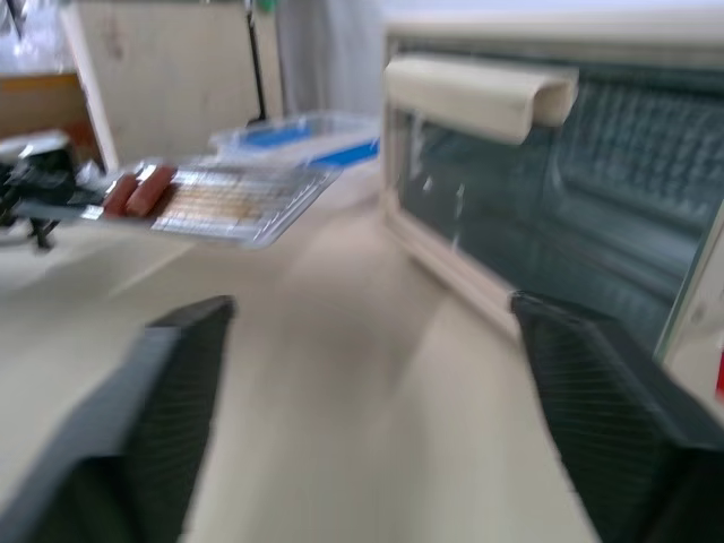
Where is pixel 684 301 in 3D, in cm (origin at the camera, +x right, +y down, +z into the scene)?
(15.1, 1.4, 20.2)

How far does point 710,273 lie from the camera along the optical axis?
188 mm

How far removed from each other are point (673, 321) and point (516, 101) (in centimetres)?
13.0

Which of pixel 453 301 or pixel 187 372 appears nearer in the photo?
pixel 187 372

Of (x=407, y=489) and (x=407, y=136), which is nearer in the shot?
(x=407, y=489)

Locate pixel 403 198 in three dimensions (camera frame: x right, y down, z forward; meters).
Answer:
(0.042, -0.065, 0.404)

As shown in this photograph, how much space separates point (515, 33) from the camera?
0.241 meters

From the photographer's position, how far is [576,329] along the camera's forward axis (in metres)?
0.075

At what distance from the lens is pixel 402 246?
0.412m

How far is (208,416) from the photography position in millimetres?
81

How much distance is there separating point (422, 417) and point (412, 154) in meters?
0.227

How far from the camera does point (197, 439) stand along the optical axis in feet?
0.246

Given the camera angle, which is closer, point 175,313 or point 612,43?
point 175,313

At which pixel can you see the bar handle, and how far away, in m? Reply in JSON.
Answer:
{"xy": [474, 97], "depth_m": 0.243}

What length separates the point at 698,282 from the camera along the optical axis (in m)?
0.194

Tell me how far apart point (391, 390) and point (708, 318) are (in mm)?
160

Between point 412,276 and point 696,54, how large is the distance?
23.4 cm

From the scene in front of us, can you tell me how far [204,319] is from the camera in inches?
3.33
